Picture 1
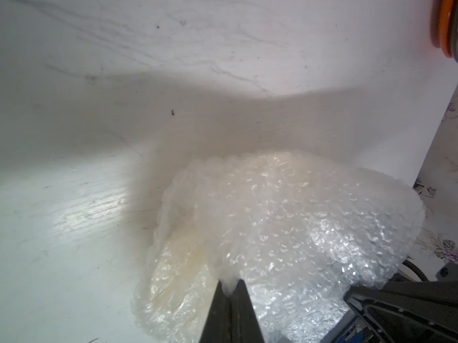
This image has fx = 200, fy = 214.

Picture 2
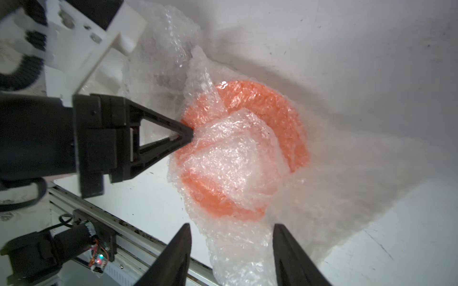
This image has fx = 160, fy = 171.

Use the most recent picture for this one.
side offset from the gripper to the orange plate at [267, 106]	3.8cm right
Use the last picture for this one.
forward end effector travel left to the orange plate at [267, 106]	10.0cm
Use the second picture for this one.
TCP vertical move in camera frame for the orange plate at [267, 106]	up
